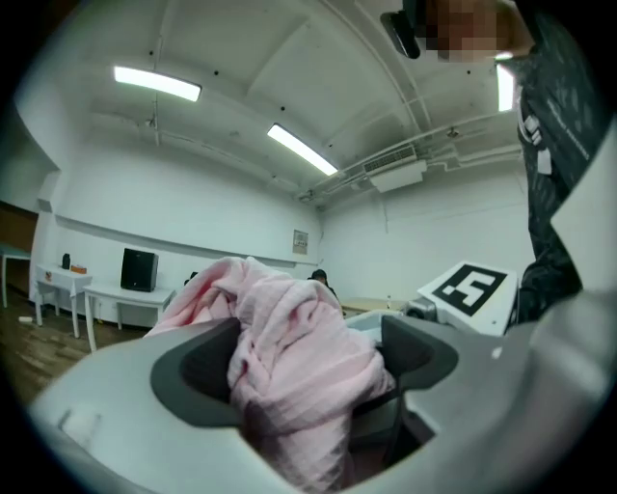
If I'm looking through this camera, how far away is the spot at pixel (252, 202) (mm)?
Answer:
2726
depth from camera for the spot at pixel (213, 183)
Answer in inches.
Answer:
88
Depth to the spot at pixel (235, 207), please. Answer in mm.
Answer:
2497
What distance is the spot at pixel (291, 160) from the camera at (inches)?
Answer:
104
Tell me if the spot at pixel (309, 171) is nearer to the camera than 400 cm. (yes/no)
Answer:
Yes.
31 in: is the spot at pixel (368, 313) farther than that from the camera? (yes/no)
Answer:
No.
